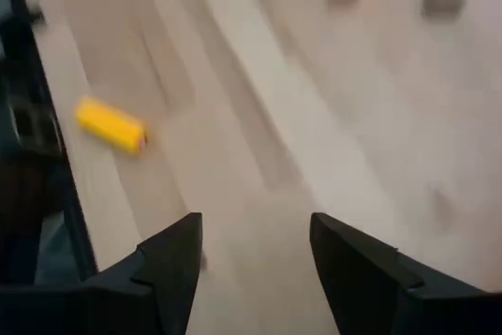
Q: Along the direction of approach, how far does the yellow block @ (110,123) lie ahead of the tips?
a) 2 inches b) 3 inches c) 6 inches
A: c
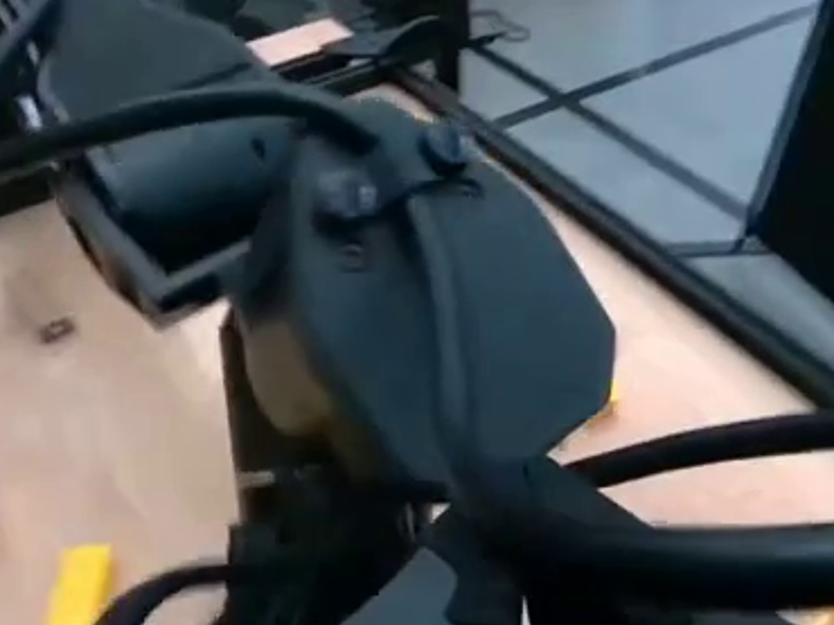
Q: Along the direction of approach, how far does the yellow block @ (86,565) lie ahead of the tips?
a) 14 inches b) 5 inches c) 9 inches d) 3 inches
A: c
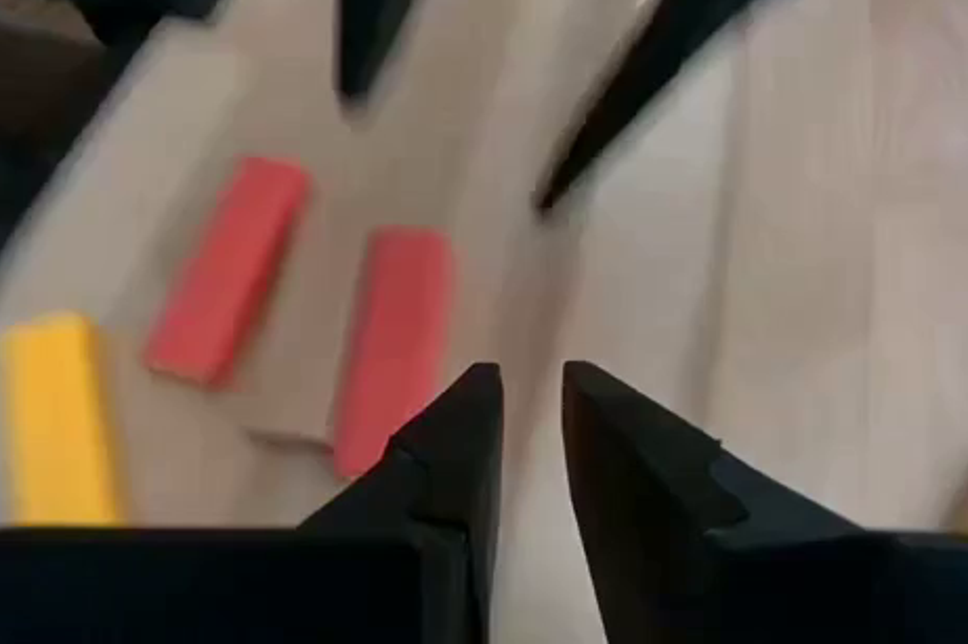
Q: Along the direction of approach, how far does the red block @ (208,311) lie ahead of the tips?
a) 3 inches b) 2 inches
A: a
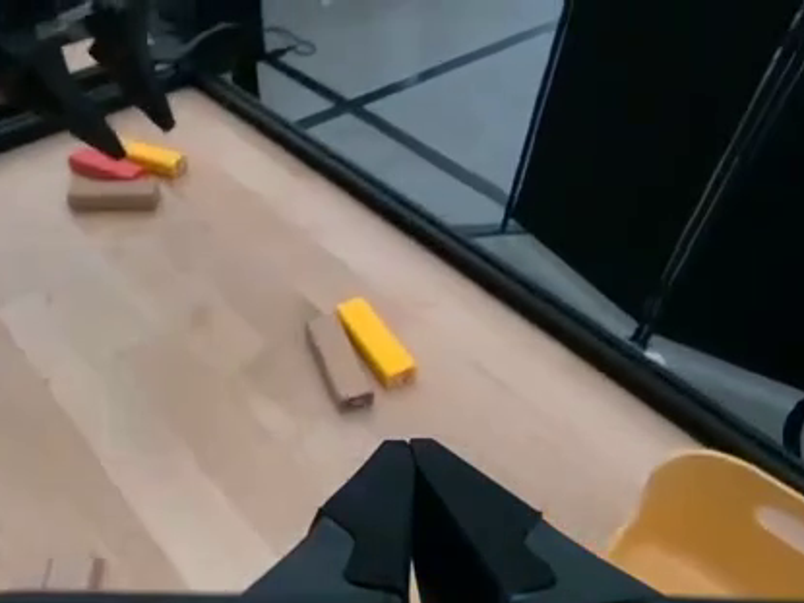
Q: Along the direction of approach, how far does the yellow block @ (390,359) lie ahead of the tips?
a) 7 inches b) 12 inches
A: b
